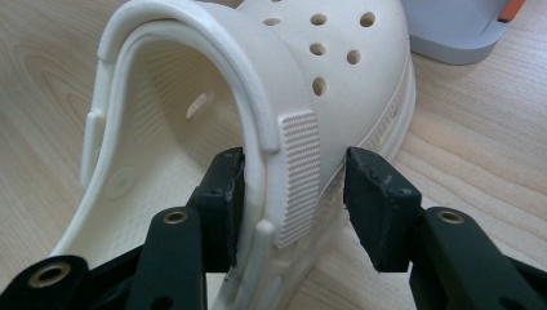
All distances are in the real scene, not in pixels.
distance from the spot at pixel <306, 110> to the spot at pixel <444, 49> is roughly 0.144 metres
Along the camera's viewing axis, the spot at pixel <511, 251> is 0.125 metres out.
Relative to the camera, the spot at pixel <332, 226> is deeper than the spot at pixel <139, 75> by 0.024 metres.
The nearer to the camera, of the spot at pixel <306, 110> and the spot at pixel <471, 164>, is the spot at pixel <306, 110>.
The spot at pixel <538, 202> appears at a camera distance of 0.132 metres.
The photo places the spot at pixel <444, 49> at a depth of 0.170 metres.
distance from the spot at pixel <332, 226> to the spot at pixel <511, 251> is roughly 0.083 metres
